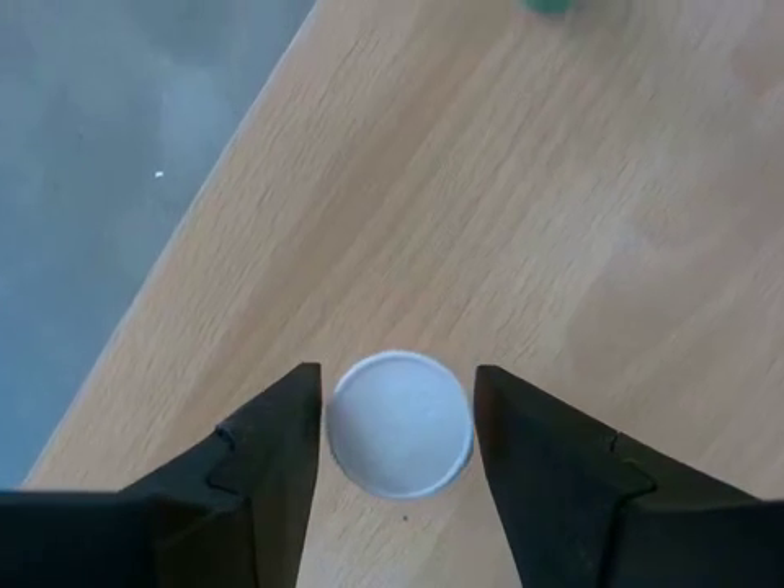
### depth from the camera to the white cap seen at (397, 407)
about 0.096m

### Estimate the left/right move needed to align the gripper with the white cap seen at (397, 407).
left by 0.003m

